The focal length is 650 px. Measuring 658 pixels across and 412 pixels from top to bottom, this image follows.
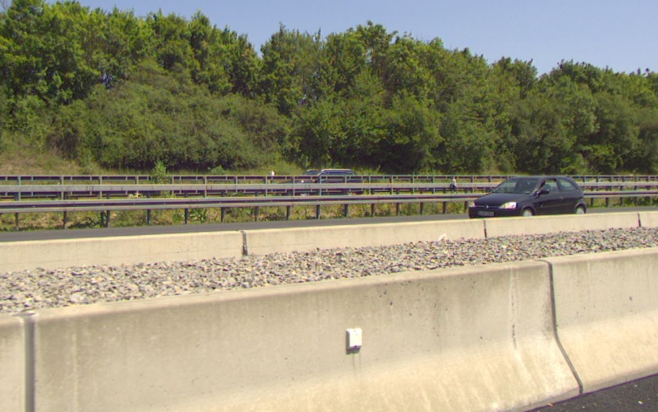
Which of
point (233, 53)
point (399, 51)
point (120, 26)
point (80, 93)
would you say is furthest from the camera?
point (399, 51)

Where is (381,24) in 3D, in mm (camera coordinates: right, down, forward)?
(4656, -15587, 58863)

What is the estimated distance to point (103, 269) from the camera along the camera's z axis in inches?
186

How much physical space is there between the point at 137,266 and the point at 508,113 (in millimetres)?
66142

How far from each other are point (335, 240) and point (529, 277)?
2.58 meters

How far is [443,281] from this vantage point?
13.4 feet

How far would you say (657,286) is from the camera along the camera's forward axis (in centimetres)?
574

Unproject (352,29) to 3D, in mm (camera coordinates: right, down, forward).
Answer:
(2061, -15691, 60321)

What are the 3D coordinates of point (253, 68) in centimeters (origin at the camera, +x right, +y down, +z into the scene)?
(-625, -1100, 5313)

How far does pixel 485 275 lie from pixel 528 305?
48 cm

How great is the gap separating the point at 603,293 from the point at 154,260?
3386 millimetres

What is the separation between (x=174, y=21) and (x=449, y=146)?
1040 inches

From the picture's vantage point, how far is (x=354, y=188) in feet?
79.3

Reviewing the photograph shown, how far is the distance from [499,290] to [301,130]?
46.8 metres

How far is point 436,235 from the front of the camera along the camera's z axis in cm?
792

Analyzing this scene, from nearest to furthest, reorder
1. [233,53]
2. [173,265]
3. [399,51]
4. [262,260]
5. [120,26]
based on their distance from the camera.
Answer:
[173,265]
[262,260]
[120,26]
[233,53]
[399,51]

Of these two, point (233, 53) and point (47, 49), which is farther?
point (233, 53)

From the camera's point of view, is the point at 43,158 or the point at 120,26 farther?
the point at 120,26

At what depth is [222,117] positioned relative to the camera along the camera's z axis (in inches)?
1843

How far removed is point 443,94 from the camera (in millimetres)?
66342

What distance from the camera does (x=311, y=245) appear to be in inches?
257

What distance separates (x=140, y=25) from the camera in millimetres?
48185

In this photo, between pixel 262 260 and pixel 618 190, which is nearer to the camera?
pixel 262 260
